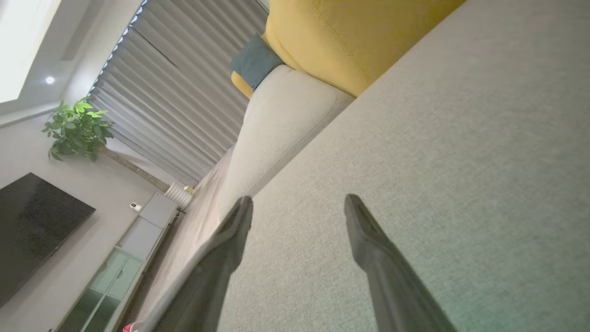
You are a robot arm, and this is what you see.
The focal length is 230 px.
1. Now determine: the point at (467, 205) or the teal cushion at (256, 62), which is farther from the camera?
Between the teal cushion at (256, 62) and the point at (467, 205), the one that lies farther from the camera is the teal cushion at (256, 62).
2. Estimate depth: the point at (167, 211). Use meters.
In this image, the depth of the point at (167, 211) is roughly 2.95 m.
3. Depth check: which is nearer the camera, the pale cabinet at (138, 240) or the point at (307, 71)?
From the camera's viewpoint, the closer of the pale cabinet at (138, 240) and the point at (307, 71) is the point at (307, 71).
